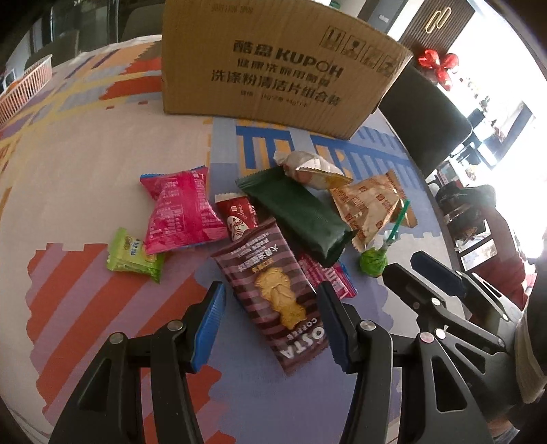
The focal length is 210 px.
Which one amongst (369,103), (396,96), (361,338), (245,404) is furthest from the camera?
(396,96)

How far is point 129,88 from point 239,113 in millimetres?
188

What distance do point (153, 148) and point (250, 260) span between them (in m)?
0.145

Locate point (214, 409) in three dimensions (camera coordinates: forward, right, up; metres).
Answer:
(0.098, -0.037, -0.116)

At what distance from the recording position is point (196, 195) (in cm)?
12.7

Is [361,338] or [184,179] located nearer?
[361,338]

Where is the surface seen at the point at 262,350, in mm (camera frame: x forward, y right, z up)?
(124, -6, -79)

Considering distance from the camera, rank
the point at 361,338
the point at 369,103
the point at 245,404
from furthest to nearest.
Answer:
the point at 369,103
the point at 245,404
the point at 361,338

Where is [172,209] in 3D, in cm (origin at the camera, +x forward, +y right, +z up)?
(12.0, -6.1, 1.4)

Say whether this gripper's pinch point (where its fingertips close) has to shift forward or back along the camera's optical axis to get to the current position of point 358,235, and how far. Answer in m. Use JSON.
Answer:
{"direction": "forward", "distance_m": 0.036}

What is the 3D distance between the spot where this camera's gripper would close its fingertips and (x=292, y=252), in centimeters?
2.7

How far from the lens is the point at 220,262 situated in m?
0.118

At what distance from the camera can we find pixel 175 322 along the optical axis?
0.250 feet

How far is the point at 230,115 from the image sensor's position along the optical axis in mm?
199

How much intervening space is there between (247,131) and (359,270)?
0.175m

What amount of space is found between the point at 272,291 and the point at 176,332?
0.061 metres

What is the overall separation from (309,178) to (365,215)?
59 millimetres

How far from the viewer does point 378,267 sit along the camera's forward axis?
15.1 cm

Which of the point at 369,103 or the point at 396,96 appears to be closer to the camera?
the point at 369,103

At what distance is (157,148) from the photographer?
16.6cm

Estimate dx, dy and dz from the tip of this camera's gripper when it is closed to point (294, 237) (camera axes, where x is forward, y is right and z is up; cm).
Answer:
(0.7, 1.6, 3.2)

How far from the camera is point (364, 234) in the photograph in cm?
16.5

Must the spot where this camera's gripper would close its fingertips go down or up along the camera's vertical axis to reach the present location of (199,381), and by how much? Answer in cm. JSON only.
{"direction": "down", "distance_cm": 6.1}

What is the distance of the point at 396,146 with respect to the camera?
0.287 meters

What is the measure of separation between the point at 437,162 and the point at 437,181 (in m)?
1.475

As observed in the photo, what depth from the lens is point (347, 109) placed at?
0.630 feet

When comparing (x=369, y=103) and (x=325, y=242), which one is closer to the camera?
(x=325, y=242)
